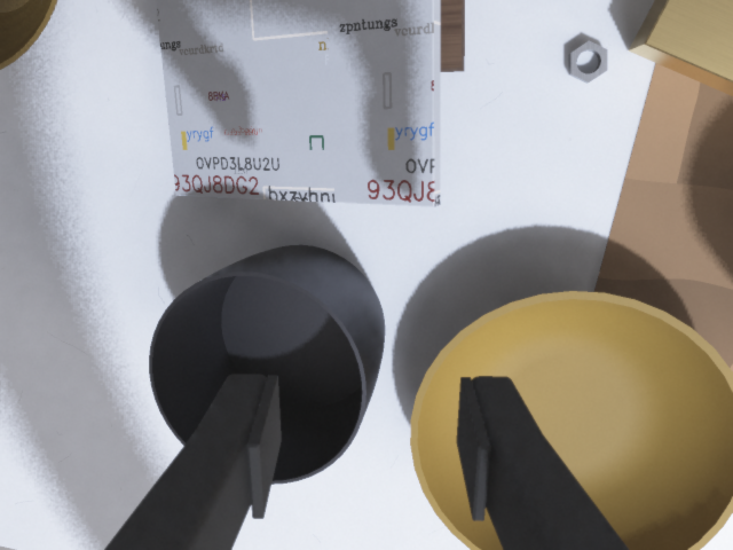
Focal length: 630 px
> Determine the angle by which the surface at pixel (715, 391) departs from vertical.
Roughly 30 degrees
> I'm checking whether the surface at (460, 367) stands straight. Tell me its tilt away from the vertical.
Roughly 40 degrees
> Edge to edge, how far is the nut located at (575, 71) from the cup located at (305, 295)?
Roughly 11.3 cm
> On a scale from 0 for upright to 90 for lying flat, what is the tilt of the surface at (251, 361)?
Roughly 90 degrees
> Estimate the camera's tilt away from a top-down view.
Roughly 18 degrees
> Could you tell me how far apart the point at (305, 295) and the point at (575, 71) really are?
Roughly 14.1 cm
